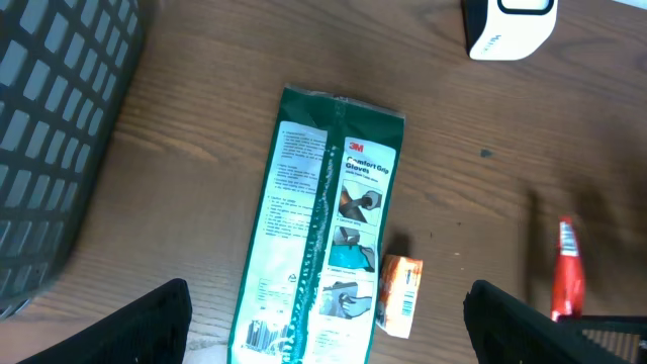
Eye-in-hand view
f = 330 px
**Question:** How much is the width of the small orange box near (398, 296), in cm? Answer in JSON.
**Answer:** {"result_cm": 4}

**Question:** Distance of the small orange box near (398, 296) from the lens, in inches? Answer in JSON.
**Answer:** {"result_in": 12}

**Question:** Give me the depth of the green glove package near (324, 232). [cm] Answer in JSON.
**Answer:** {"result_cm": 32}

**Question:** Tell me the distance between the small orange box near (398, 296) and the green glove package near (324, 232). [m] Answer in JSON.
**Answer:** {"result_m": 0.10}

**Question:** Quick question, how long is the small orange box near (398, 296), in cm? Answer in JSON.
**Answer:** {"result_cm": 8}

